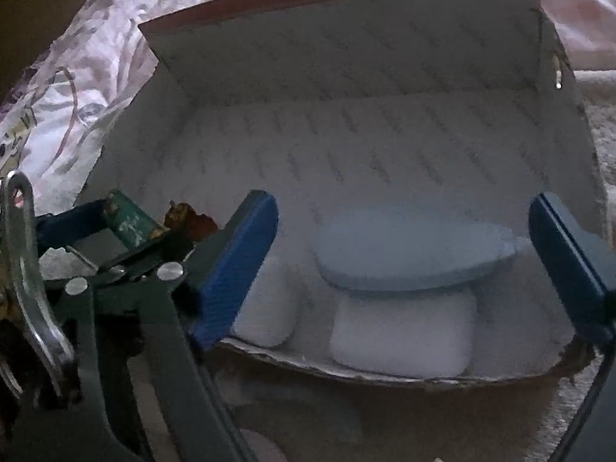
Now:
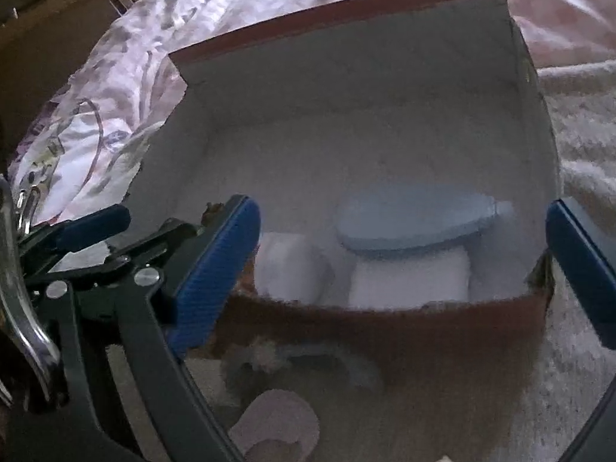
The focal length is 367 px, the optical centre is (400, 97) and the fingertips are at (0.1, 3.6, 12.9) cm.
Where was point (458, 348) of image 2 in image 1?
[455, 401]
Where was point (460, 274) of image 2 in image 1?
[464, 325]
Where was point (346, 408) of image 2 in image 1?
[321, 452]
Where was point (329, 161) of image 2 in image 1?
[314, 160]
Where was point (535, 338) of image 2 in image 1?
[545, 394]
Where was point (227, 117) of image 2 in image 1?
[204, 96]
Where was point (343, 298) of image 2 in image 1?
[323, 338]
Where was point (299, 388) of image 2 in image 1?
[268, 430]
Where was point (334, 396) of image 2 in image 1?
[307, 440]
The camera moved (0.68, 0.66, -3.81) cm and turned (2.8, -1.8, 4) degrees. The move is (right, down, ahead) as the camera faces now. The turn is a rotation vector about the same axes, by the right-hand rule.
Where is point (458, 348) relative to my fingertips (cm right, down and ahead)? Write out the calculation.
Same point in image 1: (455, 401)
Lens distortion: too large to triangulate
Depth: about 13.6 cm
Right of the camera: about 2.6 cm
Down from the camera: about 11.3 cm
Offset = (right, down, depth) - fingertips = (2.6, 11.3, 13.6) - (0.1, 3.6, 12.9) = (2.5, 7.7, 0.7) cm
Between the fingers? no
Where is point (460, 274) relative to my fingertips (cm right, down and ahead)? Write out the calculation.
Same point in image 1: (464, 325)
Lens distortion: too large to triangulate
Depth: about 14.7 cm
Right of the camera: about 2.7 cm
Down from the camera: about 7.8 cm
Offset = (right, down, depth) - fingertips = (2.7, 7.8, 14.7) - (0.1, 3.6, 12.9) = (2.6, 4.2, 1.8) cm
Between the fingers? no
